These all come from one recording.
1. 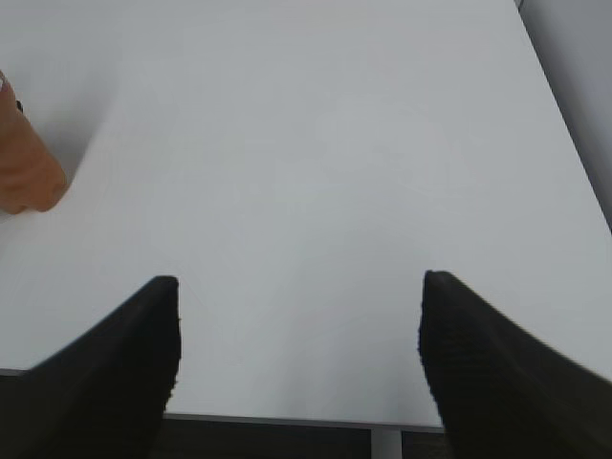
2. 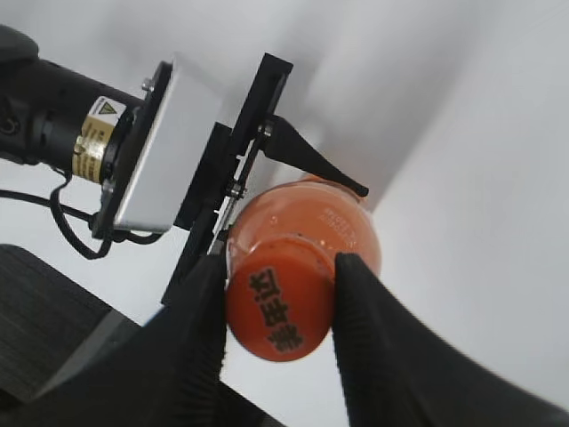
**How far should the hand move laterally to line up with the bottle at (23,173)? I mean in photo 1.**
Left: 22.7 cm

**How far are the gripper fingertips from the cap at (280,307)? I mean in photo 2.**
1.0 cm

